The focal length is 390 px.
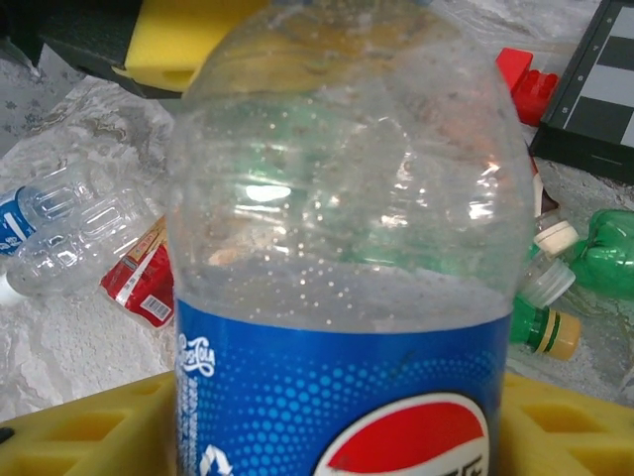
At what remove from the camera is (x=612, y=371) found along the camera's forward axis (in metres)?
0.261

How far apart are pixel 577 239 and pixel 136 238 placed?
1.212 feet

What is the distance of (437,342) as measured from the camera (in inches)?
2.00

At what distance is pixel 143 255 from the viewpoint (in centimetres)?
31.2

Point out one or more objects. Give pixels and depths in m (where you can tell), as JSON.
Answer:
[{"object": "small red block", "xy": [525, 79], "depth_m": 0.368}, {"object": "clear Pepsi bottle", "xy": [338, 248]}]

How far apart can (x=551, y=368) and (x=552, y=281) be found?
0.063m

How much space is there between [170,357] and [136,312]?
0.056 metres

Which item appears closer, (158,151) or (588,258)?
(588,258)

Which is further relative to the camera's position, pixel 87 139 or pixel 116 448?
pixel 87 139

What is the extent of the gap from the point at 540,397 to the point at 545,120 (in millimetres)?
311

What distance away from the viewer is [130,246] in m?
0.365

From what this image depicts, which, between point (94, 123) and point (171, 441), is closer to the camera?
point (171, 441)

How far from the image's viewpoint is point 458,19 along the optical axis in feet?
1.491

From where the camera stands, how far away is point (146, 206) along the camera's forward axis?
0.355m

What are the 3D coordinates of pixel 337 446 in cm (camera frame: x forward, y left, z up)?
(4.8, -0.2, -2.6)

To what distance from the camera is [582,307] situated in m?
0.282

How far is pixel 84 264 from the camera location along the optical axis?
1.189ft

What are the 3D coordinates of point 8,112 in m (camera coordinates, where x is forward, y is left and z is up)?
(0.555, 0.449, 0.182)
